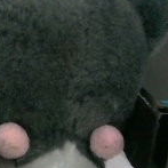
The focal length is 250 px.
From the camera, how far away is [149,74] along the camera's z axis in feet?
0.80

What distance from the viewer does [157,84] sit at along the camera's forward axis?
24.4cm

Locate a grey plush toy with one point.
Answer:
[59, 39]

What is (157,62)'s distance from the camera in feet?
0.81

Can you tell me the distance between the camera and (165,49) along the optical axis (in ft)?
0.82

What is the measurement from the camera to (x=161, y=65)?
0.811 feet

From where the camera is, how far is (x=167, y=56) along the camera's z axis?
249 millimetres
